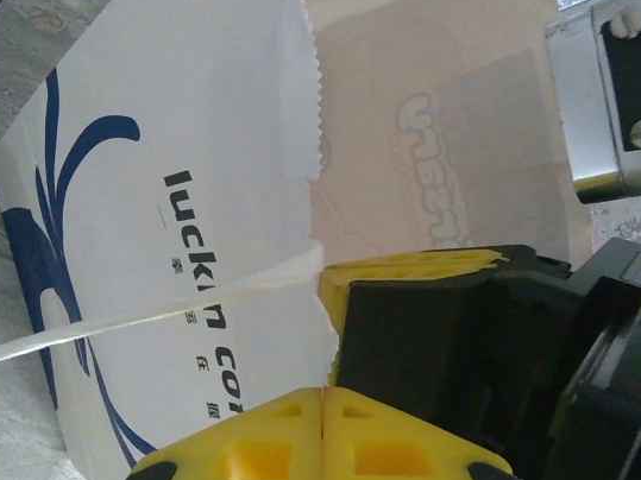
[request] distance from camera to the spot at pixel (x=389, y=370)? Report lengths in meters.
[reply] Somewhere near 0.120 m.
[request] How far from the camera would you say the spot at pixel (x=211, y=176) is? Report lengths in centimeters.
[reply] The camera is 12.4 cm from the spot at pixel (x=211, y=176).
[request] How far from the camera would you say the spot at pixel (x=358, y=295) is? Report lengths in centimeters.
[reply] It's about 12.7 cm away.
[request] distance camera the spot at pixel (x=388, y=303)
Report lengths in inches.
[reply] Roughly 4.7 in.
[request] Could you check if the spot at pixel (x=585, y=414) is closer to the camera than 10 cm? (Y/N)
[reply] Y
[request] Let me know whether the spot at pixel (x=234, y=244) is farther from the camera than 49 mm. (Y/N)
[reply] Y
